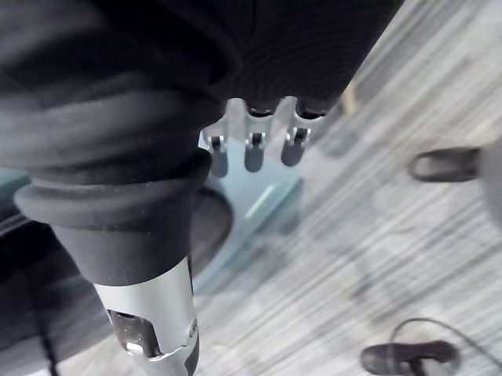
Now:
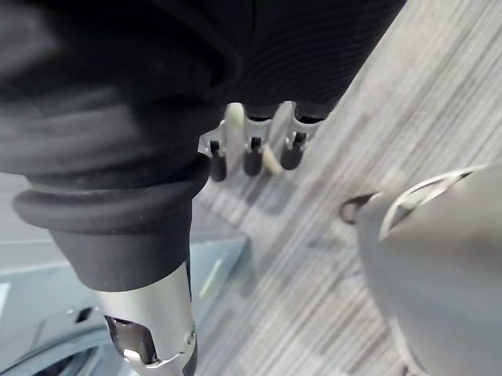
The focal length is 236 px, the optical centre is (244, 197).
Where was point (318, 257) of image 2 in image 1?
[371, 207]
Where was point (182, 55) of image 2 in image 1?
on the gripper
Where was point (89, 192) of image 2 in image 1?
on the gripper
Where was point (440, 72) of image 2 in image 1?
out of view
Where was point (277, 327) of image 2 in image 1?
[311, 266]
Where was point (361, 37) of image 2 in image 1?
on the gripper
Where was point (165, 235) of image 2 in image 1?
on the gripper
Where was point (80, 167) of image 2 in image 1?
on the gripper
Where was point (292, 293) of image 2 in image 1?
[334, 238]
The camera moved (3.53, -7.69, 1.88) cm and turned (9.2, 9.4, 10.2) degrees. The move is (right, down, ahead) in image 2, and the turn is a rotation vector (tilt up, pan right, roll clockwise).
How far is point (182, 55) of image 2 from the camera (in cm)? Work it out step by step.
Same point in image 1: it moves with the camera, so can't triangulate
Depth ~ 4.5 cm
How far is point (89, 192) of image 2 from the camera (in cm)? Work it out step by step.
Same point in image 1: it moves with the camera, so can't triangulate
Depth ~ 4.8 cm
